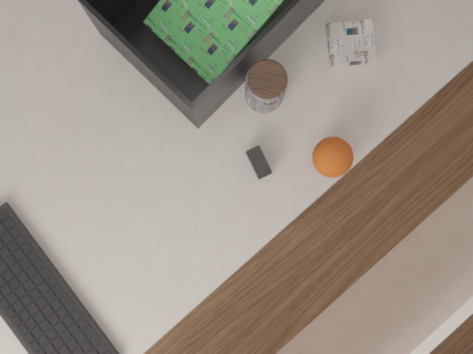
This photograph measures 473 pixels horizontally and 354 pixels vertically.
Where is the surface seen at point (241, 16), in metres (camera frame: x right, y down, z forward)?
(0.008, -0.278, 1.350)

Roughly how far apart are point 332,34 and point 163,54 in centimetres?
31.7

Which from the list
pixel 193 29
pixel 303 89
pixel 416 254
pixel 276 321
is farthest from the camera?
pixel 276 321

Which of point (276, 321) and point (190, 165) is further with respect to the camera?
point (276, 321)

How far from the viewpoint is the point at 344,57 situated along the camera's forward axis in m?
1.443

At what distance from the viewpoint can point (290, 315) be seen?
2207 millimetres

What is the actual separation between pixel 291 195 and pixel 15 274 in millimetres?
528

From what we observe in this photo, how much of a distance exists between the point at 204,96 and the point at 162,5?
0.783 ft

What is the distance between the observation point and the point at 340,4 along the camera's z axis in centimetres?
148.0

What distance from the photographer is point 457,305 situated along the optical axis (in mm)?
1268

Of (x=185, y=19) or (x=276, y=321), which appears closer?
(x=185, y=19)

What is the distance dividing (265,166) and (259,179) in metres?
0.035

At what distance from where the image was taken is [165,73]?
1466 millimetres

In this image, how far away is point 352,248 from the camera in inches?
87.48

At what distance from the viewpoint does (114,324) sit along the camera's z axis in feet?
4.702

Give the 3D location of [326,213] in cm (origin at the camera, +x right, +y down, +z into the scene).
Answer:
(25.7, 10.5, 223.0)

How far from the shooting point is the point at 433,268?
64.13 inches

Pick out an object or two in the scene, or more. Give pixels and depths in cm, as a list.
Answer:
- block (259, 162): 142.8 cm
